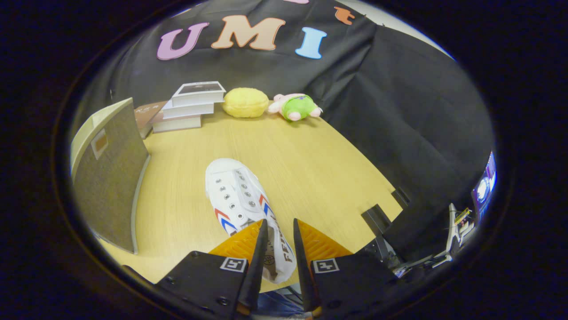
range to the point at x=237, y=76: 592 millimetres.
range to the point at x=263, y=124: 462 millimetres.
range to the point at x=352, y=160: 429 millimetres.
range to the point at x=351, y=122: 873 millimetres.
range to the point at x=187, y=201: 207 millimetres.
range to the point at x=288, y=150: 387 millimetres.
